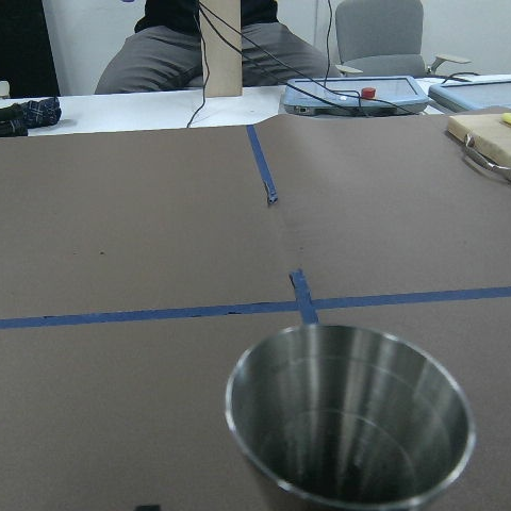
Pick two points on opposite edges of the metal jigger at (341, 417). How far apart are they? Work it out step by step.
Actual span ~ 7.1 cm
Endpoints: (227, 417), (472, 417)
Span in the image = 472 - 227 = 245 px
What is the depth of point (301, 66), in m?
1.380
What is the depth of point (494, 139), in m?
0.522
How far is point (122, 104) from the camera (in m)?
1.197
